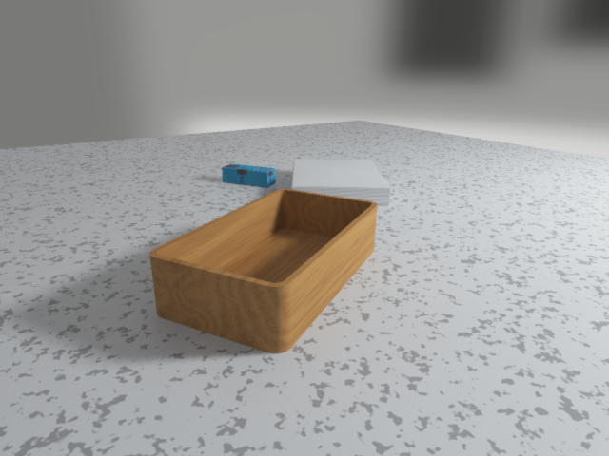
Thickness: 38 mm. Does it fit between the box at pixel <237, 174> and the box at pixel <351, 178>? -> nope
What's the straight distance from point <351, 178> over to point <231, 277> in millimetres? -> 285
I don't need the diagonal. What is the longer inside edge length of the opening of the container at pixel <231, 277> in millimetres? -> 146
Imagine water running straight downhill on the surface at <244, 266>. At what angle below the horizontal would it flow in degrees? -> 0
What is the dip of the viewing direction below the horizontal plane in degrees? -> 21
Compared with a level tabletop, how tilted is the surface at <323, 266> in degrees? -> 90
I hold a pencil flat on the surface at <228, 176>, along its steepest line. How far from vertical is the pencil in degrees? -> 0
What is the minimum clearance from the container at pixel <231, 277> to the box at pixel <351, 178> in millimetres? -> 75
